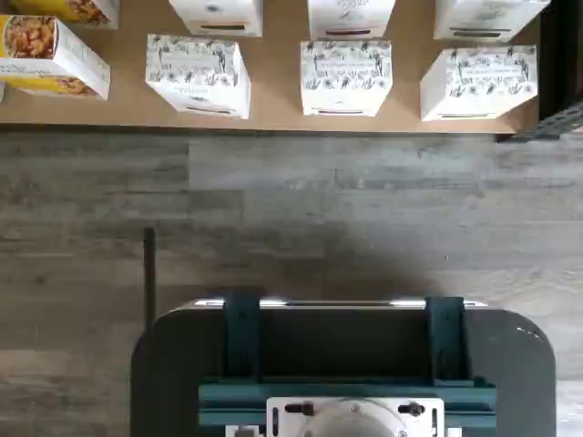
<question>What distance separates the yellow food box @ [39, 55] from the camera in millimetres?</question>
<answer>approximately 728 millimetres</answer>
